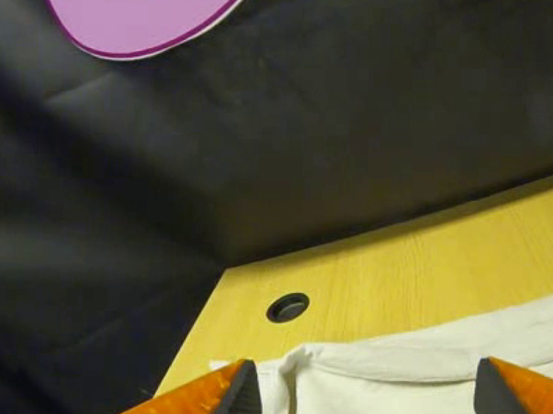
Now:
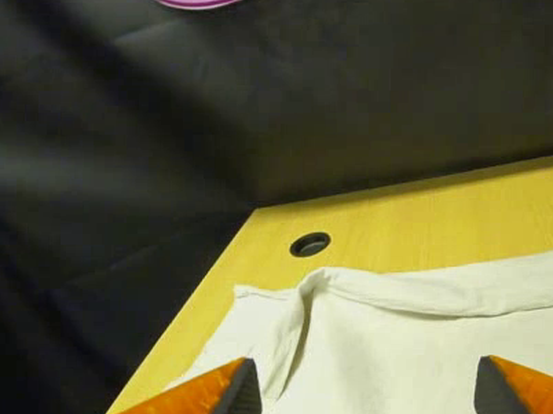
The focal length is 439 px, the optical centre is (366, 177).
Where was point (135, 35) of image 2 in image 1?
[69, 93]
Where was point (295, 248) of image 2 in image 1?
[272, 312]
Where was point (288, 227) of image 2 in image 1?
[262, 289]
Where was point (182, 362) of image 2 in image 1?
out of view
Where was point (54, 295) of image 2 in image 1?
[29, 371]
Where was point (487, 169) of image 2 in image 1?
[469, 203]
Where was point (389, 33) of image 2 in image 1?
[346, 67]
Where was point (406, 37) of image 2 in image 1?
[365, 70]
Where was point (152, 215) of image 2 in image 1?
[115, 284]
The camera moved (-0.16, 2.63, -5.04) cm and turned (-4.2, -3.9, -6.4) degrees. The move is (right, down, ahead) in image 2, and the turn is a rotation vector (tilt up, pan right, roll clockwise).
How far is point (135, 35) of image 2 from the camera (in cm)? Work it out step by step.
Match in image 1: (69, 93)
Lens distortion: too large to triangulate
Estimated depth: about 46.6 cm
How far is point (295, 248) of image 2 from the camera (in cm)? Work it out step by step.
Match in image 1: (272, 312)
Lens distortion: too large to triangulate
Estimated depth: about 54.0 cm
